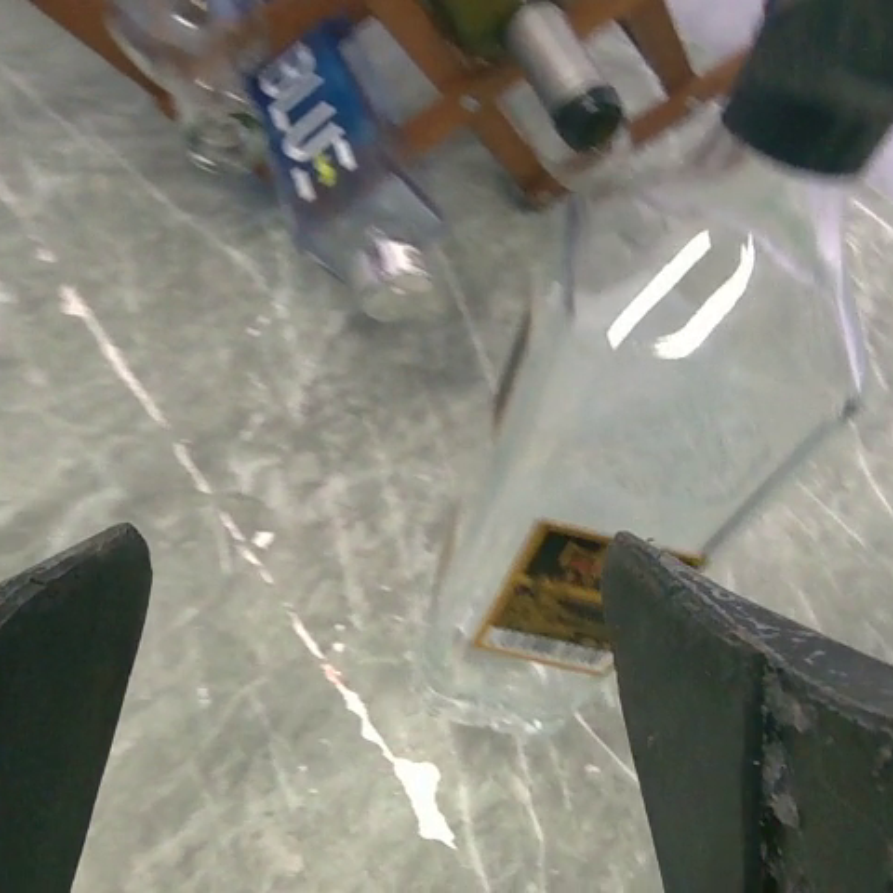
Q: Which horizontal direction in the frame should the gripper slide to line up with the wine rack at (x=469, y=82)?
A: Right
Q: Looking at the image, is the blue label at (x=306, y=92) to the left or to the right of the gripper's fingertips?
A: Left
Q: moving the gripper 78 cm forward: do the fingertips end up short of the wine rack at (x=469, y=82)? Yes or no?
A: No
